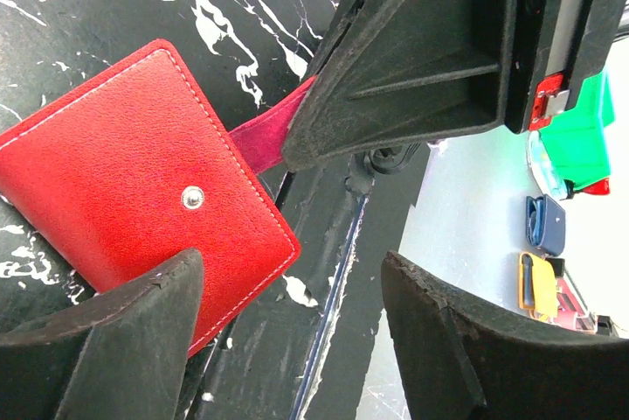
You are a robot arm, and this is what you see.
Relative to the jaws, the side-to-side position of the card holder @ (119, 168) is 6 cm to the left.
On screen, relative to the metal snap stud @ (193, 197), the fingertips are lower.
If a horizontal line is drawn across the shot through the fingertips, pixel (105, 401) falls below it.
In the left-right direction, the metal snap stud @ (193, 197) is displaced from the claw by 4 cm to the left.
